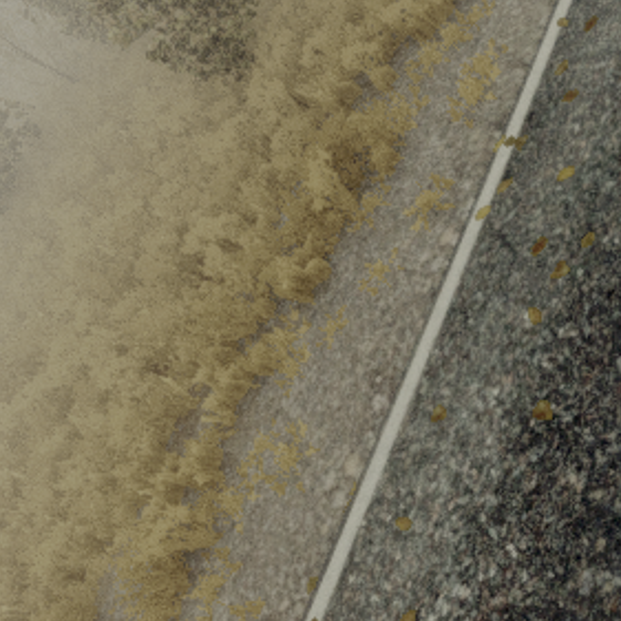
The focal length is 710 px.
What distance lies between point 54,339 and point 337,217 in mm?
6055

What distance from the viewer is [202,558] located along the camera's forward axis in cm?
659

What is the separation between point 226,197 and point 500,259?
4.90 metres

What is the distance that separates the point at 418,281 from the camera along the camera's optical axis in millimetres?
5843

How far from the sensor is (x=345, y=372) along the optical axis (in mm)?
6128

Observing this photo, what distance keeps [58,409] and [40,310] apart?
274 cm

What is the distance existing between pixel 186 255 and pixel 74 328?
2.54 meters

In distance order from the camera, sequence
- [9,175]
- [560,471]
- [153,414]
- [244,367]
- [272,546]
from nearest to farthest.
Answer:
[560,471], [272,546], [244,367], [153,414], [9,175]

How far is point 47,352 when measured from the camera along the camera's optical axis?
460 inches

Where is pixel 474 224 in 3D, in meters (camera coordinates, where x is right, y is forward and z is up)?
(1.31, 5.39, 0.69)

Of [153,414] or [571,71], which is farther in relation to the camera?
[153,414]

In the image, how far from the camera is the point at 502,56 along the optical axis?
6.33 m

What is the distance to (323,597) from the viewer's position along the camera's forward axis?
16.3 feet

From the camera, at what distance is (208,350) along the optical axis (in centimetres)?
762

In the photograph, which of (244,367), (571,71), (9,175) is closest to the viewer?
(571,71)

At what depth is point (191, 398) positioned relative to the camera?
25.8 feet

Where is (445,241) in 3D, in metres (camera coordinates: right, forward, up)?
(1.15, 5.79, 0.58)

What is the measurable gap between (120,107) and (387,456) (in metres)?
12.7

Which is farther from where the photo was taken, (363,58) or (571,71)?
(363,58)

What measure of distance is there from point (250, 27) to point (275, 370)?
21.3 ft

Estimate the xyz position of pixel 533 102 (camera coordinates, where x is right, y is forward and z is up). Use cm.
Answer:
(183, 544, 170)

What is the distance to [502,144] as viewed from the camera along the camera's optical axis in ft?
18.2

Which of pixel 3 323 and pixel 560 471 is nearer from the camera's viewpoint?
pixel 560 471
